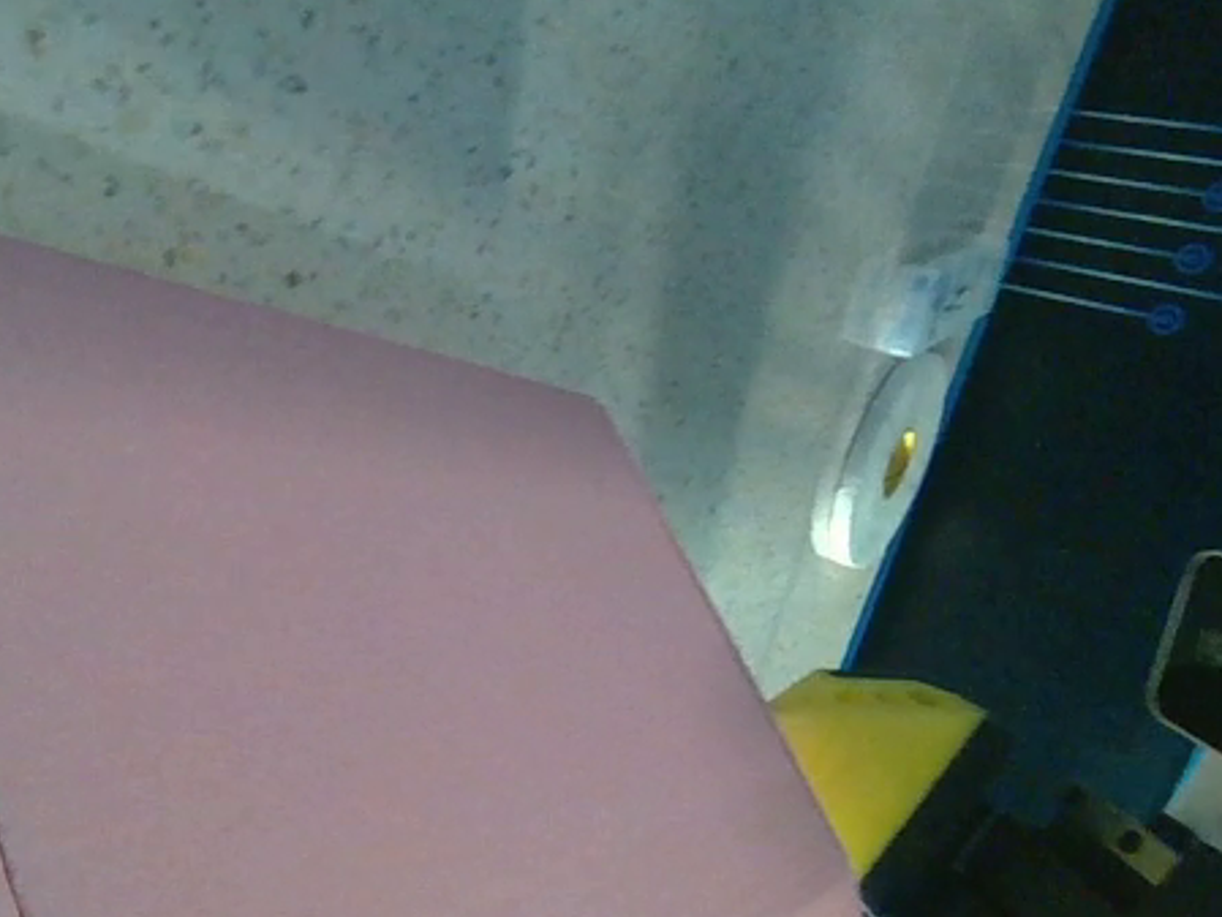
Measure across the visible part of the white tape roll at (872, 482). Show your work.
Actual size ≈ 11.9 cm
Opposite edges: (834, 563), (931, 356)
Size in the image = √((931 - 834)² + (563 - 356)²) = 229 px
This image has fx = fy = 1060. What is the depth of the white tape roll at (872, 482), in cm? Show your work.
Distance from the camera = focal length × actual size / size in the image = 1060 × 11.9 / 229 = 55.1 cm
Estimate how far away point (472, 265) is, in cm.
26.2
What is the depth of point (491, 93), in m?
0.24
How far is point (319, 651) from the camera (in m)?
0.14
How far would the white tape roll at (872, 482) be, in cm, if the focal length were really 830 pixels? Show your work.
Distance from the camera = focal length × actual size / size in the image = 830 × 11.9 / 229 = 43.1 cm
